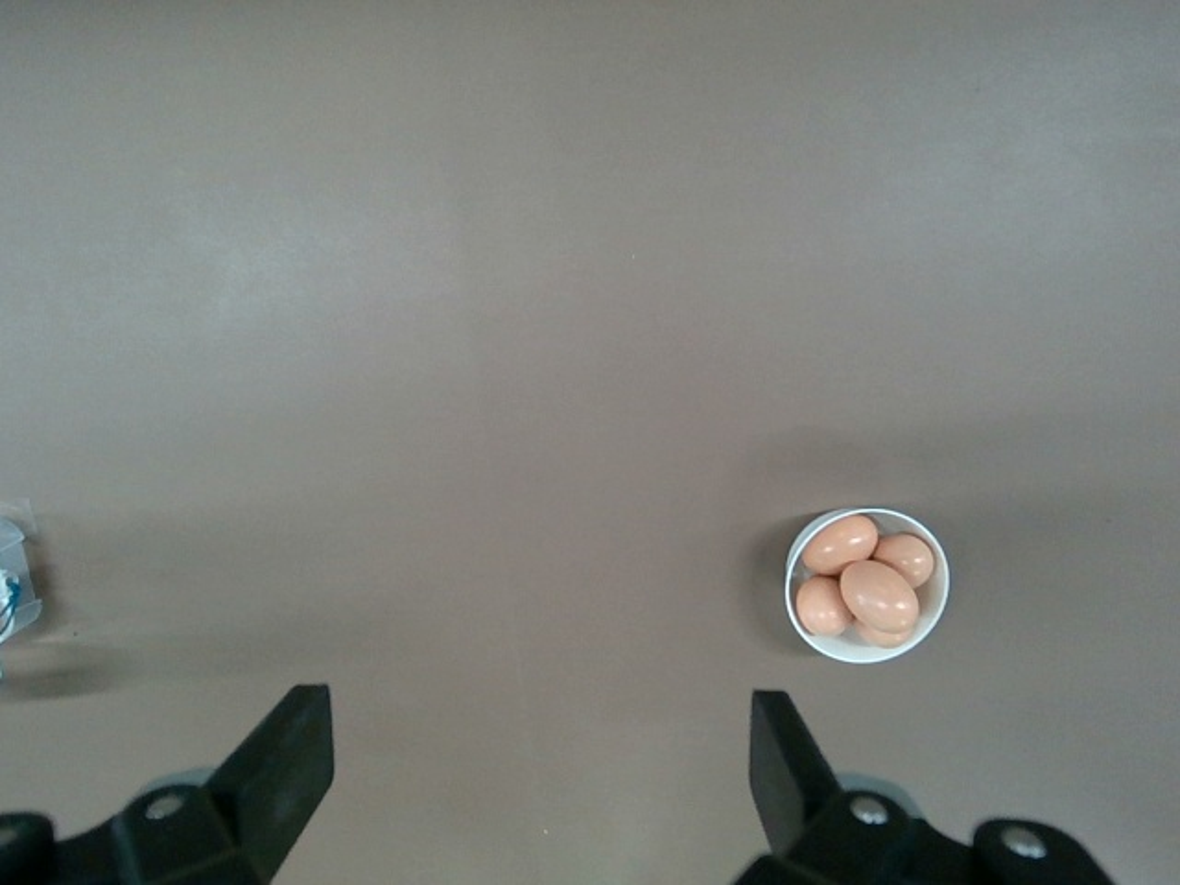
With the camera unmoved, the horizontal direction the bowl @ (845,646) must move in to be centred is left.
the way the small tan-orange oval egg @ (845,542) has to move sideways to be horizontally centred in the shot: left.
